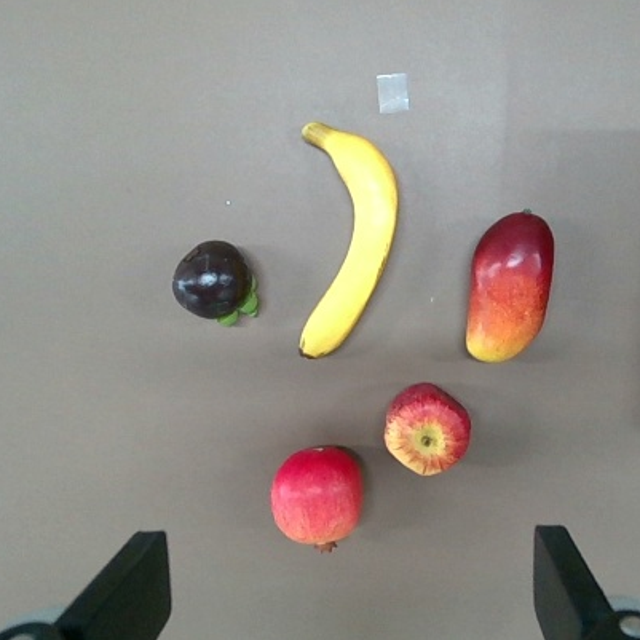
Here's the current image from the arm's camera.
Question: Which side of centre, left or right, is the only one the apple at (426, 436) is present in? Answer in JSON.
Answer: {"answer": "right"}

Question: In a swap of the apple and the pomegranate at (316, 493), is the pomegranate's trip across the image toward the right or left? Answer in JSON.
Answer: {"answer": "right"}

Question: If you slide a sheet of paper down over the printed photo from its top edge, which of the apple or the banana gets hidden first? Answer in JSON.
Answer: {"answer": "the banana"}

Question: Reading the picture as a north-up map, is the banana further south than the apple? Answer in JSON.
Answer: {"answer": "no"}

